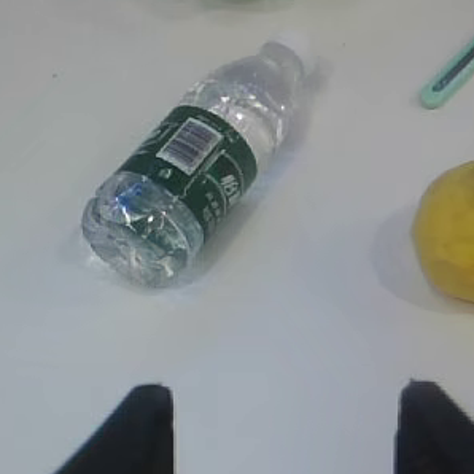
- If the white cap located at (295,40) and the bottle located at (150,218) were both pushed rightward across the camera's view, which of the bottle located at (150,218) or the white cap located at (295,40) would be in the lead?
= the white cap
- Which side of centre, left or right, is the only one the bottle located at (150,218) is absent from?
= right
